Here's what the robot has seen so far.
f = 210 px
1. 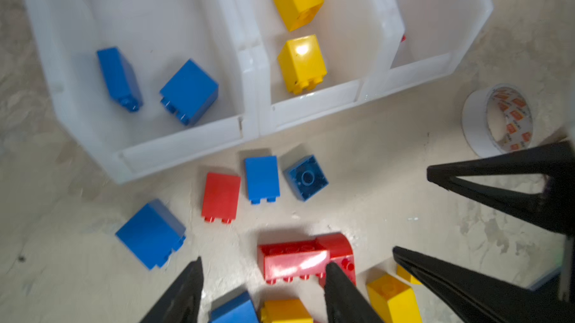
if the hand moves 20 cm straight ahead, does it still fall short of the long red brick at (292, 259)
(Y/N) N
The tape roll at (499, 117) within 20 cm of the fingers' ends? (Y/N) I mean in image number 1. N
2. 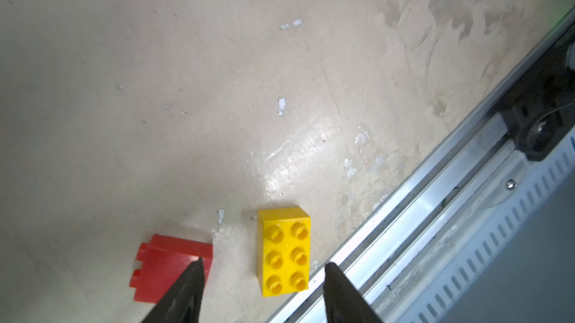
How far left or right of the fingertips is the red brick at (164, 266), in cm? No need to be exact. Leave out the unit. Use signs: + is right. -6
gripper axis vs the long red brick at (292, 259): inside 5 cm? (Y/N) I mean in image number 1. N
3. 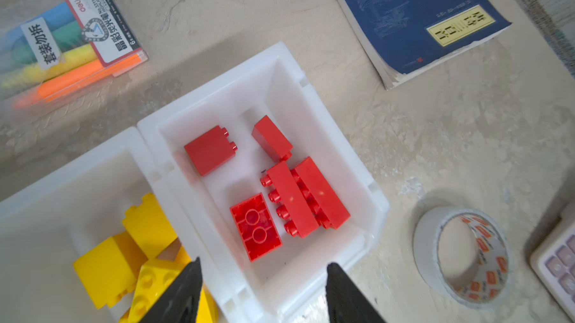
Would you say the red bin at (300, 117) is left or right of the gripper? right
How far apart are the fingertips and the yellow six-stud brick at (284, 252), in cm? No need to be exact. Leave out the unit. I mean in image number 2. 4
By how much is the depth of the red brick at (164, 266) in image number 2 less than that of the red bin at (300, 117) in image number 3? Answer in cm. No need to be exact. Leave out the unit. 6
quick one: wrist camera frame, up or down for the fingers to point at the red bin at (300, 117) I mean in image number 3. up
